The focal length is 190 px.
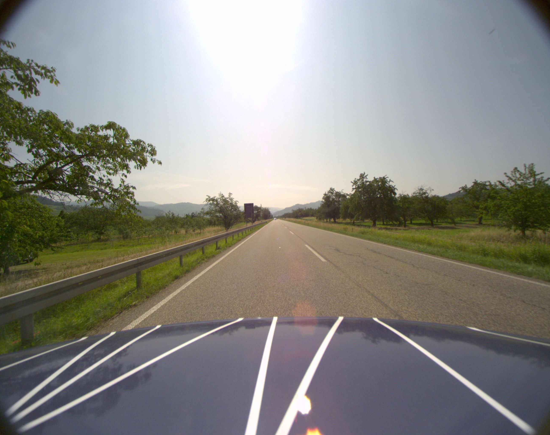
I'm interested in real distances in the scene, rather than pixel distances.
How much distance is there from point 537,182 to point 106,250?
160 ft

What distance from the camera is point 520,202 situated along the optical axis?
55.5ft

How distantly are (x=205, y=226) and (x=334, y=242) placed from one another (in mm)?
46361

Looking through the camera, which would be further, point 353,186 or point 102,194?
point 353,186

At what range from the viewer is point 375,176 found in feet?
129

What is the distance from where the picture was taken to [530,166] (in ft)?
55.5

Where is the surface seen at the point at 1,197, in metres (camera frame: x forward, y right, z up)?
(3.95, -5.51, 0.39)

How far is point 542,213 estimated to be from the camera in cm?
1620

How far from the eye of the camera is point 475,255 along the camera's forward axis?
781cm

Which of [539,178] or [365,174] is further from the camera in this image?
[365,174]

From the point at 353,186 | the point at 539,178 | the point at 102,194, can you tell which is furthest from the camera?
the point at 353,186

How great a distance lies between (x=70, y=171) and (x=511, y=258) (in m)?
15.2

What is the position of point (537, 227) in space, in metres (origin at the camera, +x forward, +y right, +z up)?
(17.93, 24.51, -0.92)

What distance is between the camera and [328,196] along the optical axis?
212ft

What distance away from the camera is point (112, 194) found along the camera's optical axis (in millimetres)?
6968

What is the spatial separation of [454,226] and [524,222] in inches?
1328

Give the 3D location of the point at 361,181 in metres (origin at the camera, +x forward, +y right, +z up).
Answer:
(40.75, 18.16, 7.54)

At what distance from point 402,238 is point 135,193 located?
1461cm

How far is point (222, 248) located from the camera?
34.8 feet

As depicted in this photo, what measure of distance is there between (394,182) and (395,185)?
935 millimetres

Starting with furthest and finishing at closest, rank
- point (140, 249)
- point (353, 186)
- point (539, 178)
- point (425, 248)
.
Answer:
point (353, 186) > point (140, 249) > point (539, 178) > point (425, 248)

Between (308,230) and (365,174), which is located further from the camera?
(365,174)

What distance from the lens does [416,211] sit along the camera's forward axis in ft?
133
